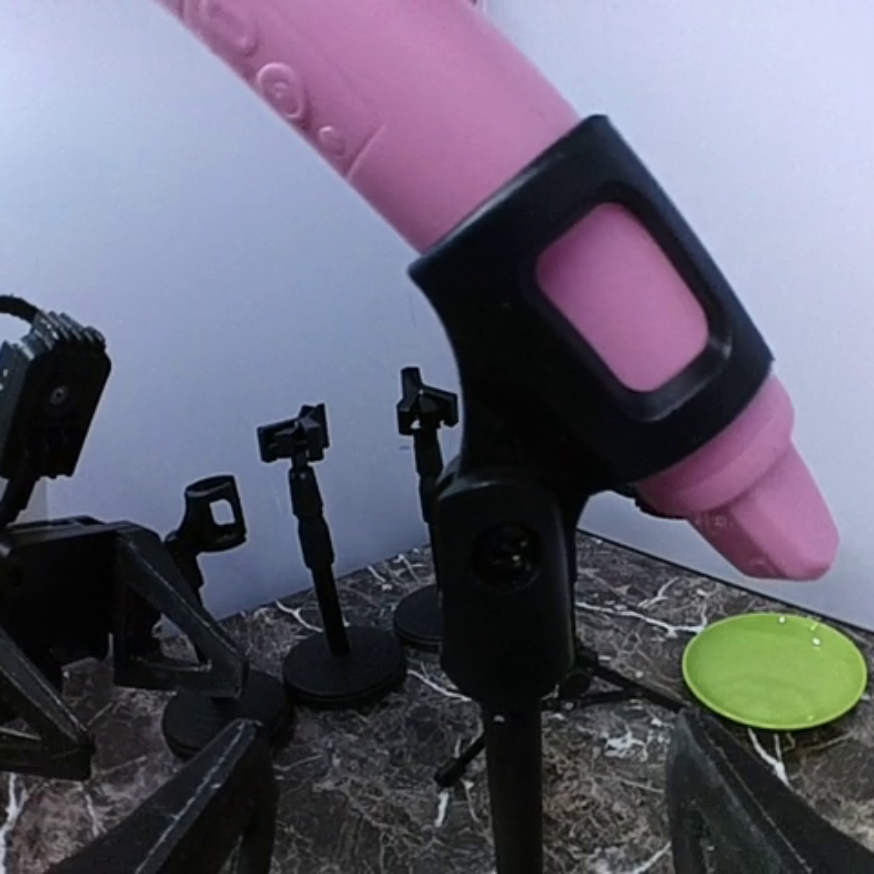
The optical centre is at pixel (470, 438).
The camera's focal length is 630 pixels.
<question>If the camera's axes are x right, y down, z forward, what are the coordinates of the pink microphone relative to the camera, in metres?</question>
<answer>(-0.008, -0.044, 0.072)</answer>
